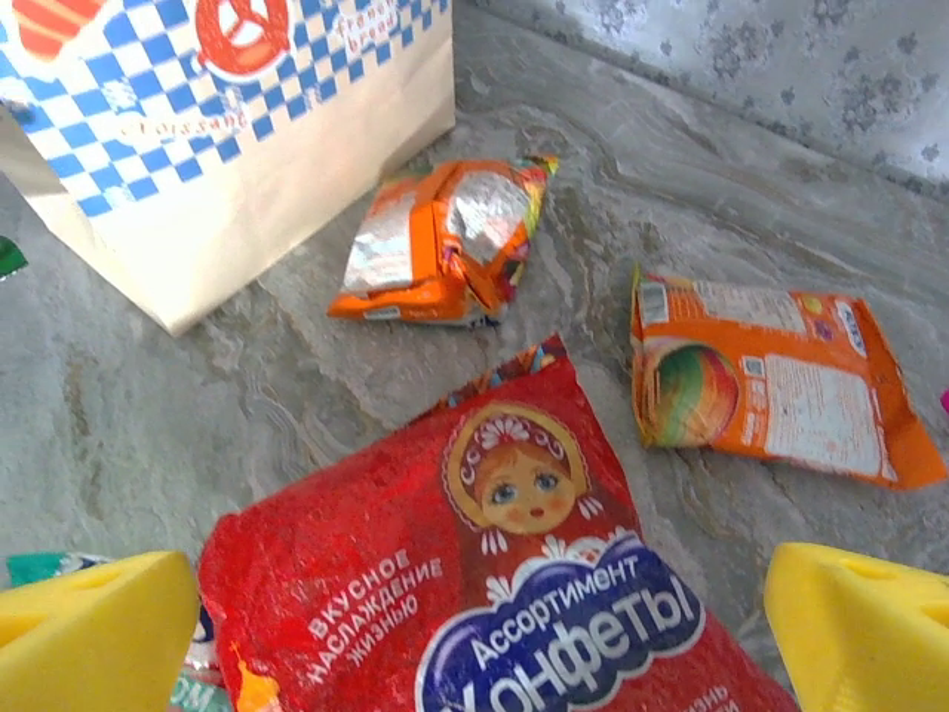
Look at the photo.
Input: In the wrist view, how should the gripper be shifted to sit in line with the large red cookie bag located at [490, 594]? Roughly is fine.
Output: Go 5 mm to the right and 117 mm down.
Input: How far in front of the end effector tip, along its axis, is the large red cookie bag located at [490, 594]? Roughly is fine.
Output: 103 mm forward.
